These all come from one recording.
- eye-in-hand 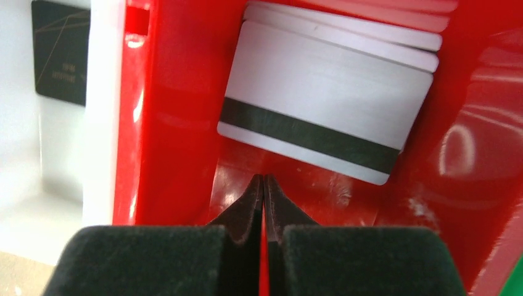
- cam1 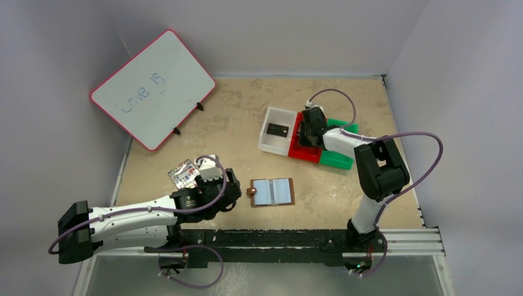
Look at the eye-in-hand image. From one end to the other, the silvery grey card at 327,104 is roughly 0.089 metres.
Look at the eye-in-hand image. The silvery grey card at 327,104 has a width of 0.056 metres.
